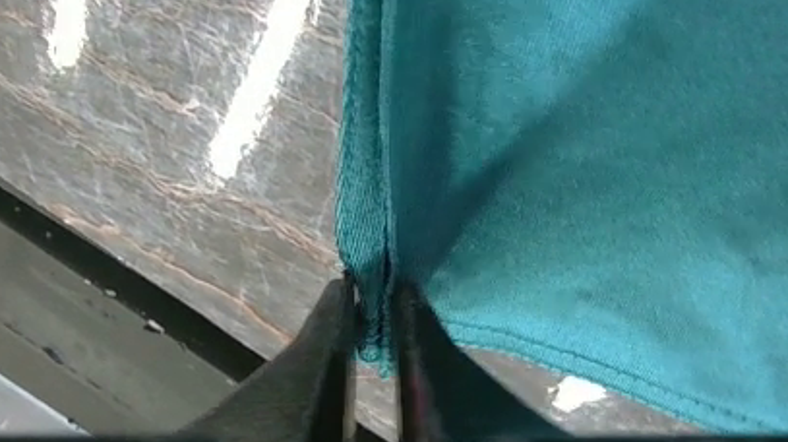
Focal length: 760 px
how far forward along the gripper's pointing direction is the soft teal-green cloth napkin at pixel (674, 121) relative to the finger tips
Report lengths in inches.
Answer:
0.5 in
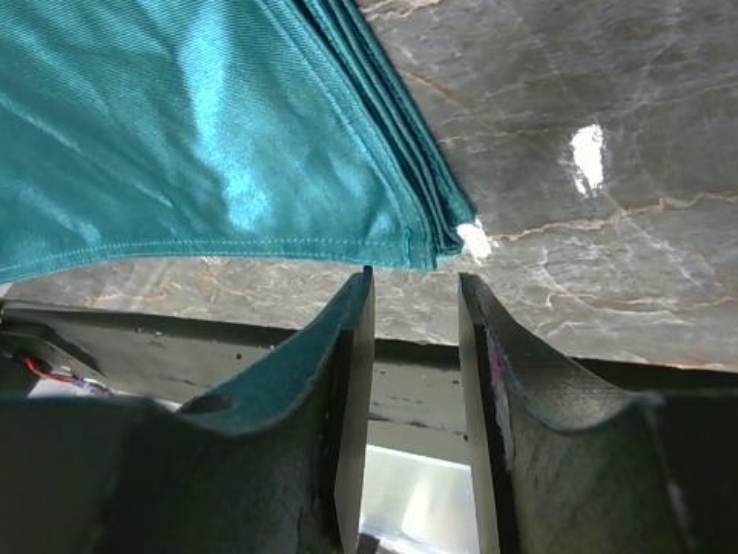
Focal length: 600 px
how far forward along the gripper's pointing direction is the soft teal-green cloth napkin at pixel (166, 79) relative to the finger tips
A. 1.6 in B. 1.0 in
Answer:
A.
